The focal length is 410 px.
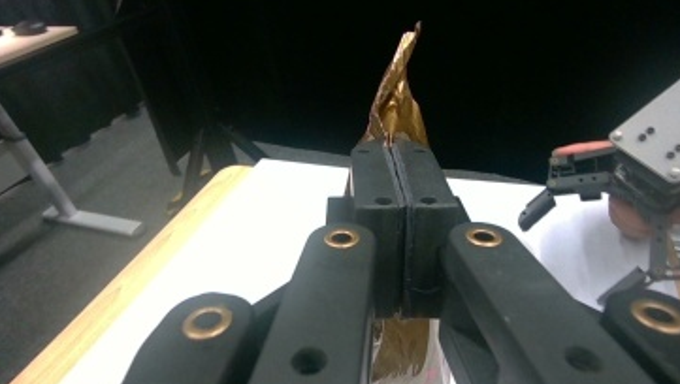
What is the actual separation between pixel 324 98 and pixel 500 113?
1.520 ft

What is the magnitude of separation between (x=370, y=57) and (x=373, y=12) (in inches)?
4.18

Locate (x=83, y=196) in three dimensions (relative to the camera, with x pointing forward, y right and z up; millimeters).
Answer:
(1793, -1088, -20)

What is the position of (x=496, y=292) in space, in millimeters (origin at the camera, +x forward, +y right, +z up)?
(61, 24, -15)

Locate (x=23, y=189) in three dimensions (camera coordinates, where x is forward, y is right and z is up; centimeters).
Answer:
(193.9, -144.5, 1.4)

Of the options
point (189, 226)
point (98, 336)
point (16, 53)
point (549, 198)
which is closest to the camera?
point (549, 198)

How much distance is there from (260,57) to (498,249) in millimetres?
1166

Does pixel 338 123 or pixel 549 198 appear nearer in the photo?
pixel 549 198

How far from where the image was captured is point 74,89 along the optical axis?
6.766ft

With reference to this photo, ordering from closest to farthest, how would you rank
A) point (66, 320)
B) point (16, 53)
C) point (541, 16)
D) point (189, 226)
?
point (189, 226) → point (541, 16) → point (16, 53) → point (66, 320)

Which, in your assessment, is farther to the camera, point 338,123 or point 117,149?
point 117,149

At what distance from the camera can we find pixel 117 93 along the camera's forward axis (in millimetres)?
2281

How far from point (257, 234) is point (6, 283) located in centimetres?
141.9

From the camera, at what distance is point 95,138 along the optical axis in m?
2.254

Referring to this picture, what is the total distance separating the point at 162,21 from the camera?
1.191m

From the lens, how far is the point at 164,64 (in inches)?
51.79

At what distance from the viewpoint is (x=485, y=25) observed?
0.814 metres

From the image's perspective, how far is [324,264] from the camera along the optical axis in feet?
0.231

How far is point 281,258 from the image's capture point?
460 mm

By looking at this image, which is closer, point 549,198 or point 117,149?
point 549,198

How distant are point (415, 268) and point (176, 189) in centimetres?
180.0

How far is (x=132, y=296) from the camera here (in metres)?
0.460

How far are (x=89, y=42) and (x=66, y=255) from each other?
31.80 inches
